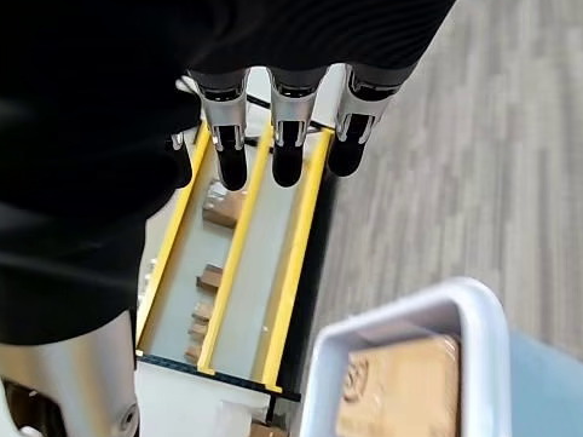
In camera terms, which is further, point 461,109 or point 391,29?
point 461,109

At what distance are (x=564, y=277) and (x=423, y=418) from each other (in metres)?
0.502

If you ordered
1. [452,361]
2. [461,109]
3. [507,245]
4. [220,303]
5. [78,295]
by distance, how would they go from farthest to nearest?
[220,303]
[461,109]
[507,245]
[452,361]
[78,295]

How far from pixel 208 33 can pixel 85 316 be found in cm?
5.0

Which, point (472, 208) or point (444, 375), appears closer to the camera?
point (444, 375)

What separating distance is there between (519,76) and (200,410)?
5.865 ft

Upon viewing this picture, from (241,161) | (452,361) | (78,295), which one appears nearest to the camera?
(78,295)

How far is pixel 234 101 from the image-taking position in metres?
0.143

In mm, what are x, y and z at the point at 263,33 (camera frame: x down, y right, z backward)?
(-34, -5, -74)

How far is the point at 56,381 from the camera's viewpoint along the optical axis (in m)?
0.064

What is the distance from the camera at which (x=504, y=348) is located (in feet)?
0.919

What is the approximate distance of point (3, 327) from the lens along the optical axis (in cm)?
5.7

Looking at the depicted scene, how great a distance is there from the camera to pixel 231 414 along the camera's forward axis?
1776 millimetres

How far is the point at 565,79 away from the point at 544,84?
0.051 m

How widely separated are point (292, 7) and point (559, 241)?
0.858 m

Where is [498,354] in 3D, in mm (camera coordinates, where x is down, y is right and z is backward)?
(98, 150, -278)

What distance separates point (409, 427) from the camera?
403 mm

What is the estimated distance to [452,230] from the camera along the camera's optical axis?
3.449 feet

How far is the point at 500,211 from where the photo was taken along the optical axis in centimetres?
92.0

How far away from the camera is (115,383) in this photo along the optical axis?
7.3 centimetres

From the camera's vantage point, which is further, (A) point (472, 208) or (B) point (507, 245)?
(A) point (472, 208)

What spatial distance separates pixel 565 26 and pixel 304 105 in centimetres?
104.1

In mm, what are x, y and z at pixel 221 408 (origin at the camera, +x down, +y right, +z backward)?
(922, -338, -1778)
